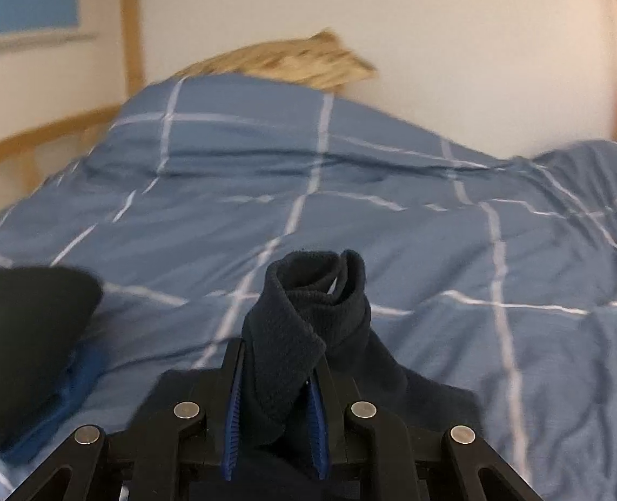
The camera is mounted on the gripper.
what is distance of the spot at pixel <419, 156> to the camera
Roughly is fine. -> 74 centimeters
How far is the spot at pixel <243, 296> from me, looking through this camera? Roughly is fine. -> 34 centimeters
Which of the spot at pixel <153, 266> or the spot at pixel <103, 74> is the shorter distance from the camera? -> the spot at pixel <153, 266>
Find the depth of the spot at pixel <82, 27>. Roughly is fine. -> 82 centimeters
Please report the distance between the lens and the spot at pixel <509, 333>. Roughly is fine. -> 32 centimeters
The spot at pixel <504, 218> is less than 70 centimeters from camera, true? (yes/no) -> yes
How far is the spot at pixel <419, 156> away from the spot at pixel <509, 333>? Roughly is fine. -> 52 centimeters
